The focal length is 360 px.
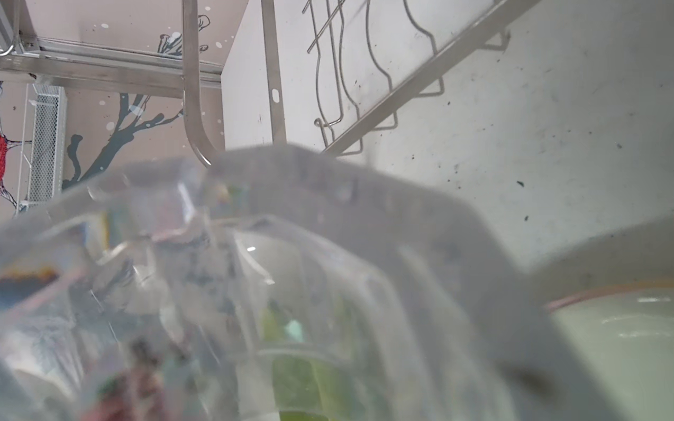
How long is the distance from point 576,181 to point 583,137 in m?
0.018

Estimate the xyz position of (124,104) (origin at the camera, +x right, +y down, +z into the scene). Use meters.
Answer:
(-0.472, -0.220, 0.720)

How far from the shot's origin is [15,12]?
534 mm

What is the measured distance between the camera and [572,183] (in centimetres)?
18.1

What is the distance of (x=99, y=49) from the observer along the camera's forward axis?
68.1 centimetres

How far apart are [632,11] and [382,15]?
16.2 cm

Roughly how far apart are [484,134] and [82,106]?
79.1 cm

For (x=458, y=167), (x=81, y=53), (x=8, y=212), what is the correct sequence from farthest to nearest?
(x=81, y=53) > (x=8, y=212) > (x=458, y=167)

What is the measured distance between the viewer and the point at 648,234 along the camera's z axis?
16.0 cm

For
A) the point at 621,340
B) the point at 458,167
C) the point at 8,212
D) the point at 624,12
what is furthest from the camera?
the point at 8,212

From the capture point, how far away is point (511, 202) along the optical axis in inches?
8.11

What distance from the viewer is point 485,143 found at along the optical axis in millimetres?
218

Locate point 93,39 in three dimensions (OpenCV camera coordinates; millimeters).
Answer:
(-506, -334, 662)

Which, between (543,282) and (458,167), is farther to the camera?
(458,167)

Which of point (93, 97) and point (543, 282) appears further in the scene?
point (93, 97)

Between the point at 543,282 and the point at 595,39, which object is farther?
the point at 543,282

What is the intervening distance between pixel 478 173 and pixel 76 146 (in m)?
0.763

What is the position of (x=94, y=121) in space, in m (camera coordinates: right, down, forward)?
(-0.516, -0.177, 0.684)

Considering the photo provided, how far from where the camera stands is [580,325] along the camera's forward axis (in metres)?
0.145

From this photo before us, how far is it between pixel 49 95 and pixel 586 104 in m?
0.795

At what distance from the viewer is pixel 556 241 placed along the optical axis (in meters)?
0.188

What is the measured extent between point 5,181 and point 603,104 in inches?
33.44

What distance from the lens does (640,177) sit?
0.529 feet
